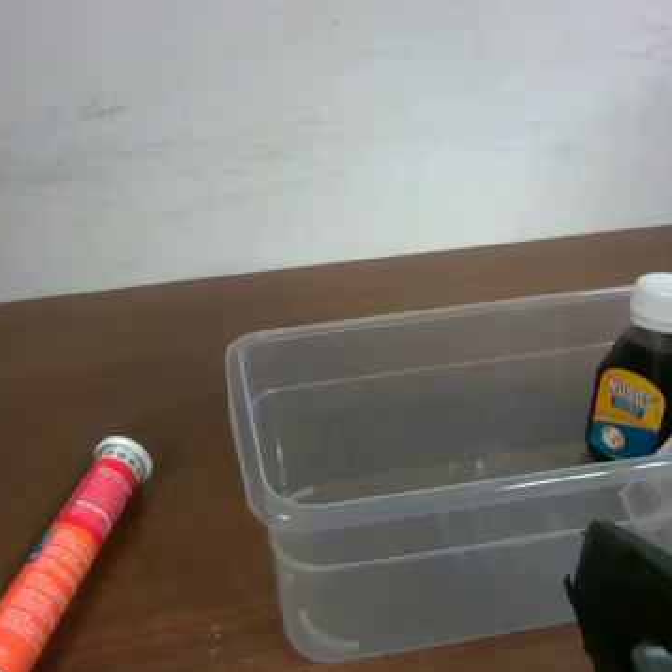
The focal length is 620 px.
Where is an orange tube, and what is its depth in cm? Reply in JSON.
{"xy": [21, 623], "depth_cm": 25.9}
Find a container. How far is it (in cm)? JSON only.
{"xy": [448, 469], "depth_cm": 36.5}
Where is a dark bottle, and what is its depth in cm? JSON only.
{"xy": [646, 380], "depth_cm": 31.5}
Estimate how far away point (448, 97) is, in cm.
59.3
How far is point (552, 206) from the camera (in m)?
0.666
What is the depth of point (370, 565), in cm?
22.8
